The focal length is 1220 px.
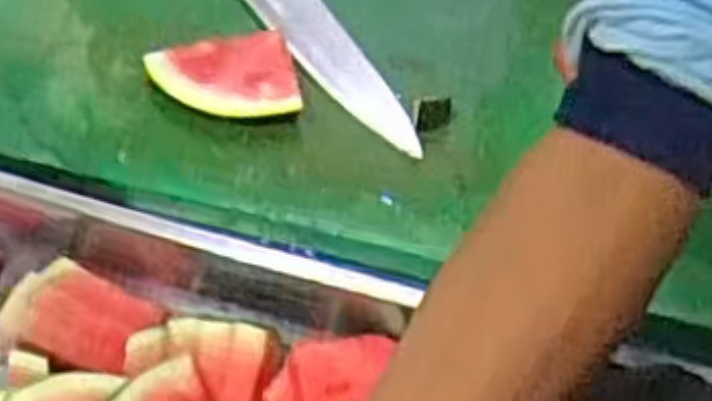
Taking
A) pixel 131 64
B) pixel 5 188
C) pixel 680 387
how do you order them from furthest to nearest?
pixel 131 64 > pixel 5 188 > pixel 680 387

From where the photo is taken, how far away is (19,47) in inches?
31.65

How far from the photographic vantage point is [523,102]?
79.2 centimetres

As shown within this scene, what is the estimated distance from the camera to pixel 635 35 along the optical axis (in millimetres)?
448

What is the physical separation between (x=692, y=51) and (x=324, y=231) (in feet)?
1.072

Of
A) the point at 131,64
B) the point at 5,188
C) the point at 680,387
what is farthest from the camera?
the point at 131,64

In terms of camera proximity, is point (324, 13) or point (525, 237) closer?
point (525, 237)

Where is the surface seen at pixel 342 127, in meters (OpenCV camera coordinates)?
(-0.008, -0.046, 0.766)

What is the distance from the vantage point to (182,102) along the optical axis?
2.499 ft

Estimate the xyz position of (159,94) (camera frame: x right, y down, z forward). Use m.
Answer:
(-0.124, -0.067, 0.769)

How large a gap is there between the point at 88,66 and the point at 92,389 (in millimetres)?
271

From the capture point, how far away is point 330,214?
73.4cm

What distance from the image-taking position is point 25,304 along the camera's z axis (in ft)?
2.100

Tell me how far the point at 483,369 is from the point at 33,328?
293 mm

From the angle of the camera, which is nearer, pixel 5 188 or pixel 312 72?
pixel 5 188

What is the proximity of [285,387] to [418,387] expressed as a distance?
0.651ft

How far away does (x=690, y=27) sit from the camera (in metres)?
0.445

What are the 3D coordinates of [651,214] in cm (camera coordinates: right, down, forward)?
(10.9, 0.5, 45.3)

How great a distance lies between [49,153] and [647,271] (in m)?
0.424

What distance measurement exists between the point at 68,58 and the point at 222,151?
0.131 m

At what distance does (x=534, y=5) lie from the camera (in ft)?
2.721

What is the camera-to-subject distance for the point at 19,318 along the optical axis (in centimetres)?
63.7

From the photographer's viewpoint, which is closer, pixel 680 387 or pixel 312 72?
pixel 680 387
